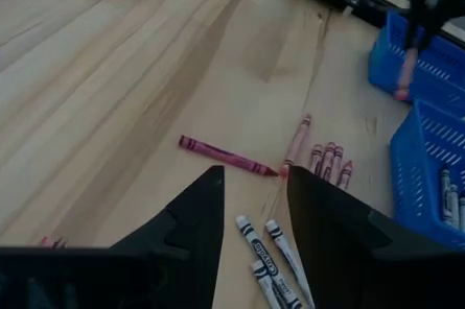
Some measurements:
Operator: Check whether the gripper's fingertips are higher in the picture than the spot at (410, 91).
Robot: no
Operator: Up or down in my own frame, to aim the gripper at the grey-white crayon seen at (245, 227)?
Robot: down
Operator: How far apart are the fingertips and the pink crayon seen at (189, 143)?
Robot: 7.5 in
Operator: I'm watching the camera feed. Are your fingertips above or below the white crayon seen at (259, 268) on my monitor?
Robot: above
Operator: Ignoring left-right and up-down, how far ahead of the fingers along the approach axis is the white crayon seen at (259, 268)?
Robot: 3.9 in
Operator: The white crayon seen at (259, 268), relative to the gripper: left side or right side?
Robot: right
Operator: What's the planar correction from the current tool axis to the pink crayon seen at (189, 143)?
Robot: left by 1.7 in / down by 2.4 in
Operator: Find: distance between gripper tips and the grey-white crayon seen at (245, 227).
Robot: 6.5 in
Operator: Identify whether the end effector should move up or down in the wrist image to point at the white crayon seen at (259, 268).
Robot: down
